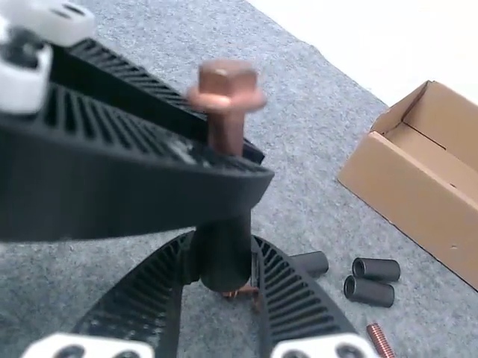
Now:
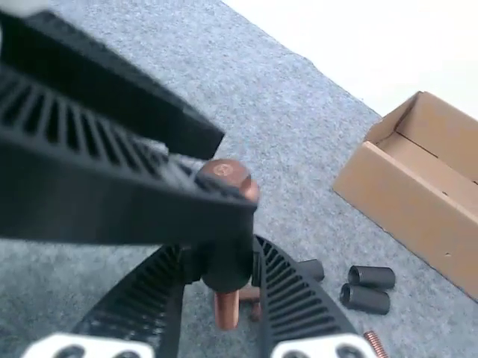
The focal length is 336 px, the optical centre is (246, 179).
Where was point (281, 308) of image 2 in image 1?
on the gripper
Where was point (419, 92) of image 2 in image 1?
[428, 82]
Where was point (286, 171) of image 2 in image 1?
[291, 161]
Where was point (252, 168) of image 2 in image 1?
hidden
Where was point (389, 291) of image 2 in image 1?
[393, 284]
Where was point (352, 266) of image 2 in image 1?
[357, 258]
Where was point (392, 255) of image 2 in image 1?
[397, 247]
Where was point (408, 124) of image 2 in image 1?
[416, 114]
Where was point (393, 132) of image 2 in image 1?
[400, 122]
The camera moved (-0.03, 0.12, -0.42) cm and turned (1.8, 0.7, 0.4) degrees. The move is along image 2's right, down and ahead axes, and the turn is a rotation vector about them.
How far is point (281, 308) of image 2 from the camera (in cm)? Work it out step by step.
In image 1: it moves with the camera, so can't triangulate
Depth by eye ~ 9.0 cm
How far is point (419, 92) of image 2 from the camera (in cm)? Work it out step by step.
In image 1: (428, 82)
Lens distortion: small
Corrected for the turn = (428, 82) rotated by (-1.8, -0.7, -0.4) degrees = (421, 93)
Disparity in x = 421 - 419 = 2 px, too small to triangulate
Depth by eye ~ 42.9 cm
